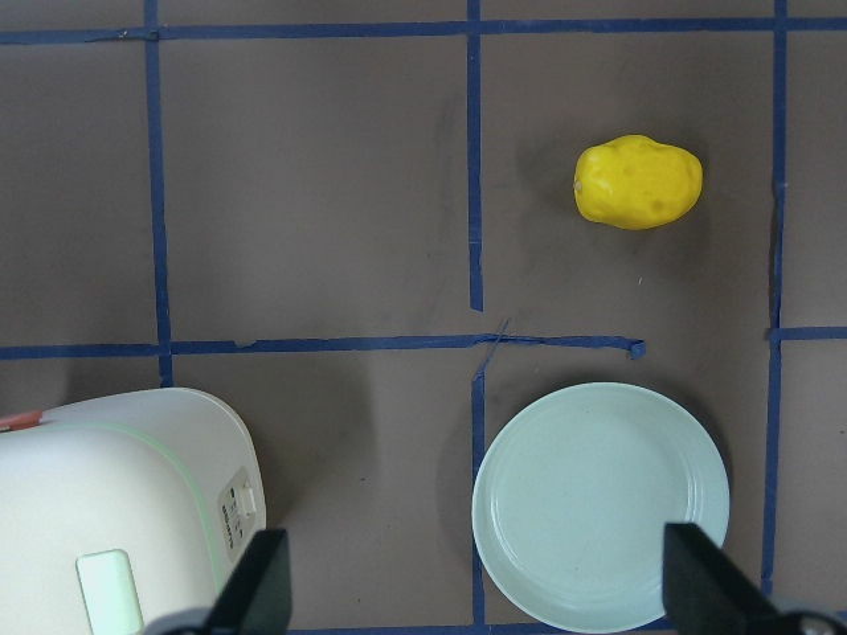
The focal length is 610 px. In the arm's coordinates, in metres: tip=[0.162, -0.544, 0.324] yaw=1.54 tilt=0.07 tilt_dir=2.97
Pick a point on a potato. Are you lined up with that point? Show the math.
Potato: pixel (638, 183)
Where the gripper would land: (439, 383)
Error right in the image ≈ 0.138 m
Error up in the image ≈ 0.143 m
Image right, in the arm's axes = (cos(yaw), sin(yaw)) = (cos(1.54), sin(1.54)) = (0.031, 1.000)
Image up, in the arm's axes = (-sin(yaw), cos(yaw)) = (-1.000, 0.031)
Move = error right · image right + error up · image up = 0.138 · (0.031, 1.000) + 0.143 · (-1.000, 0.031) = (-0.139, 0.142) m
Target = tip + move = (0.162, -0.544) + (-0.139, 0.142) = (0.023, -0.402) m
Length of the move = √((-0.139)² + 0.142²) = 0.199 m
Lined up (within 0.02 m)? 0.199 ≥ 0.02, so no
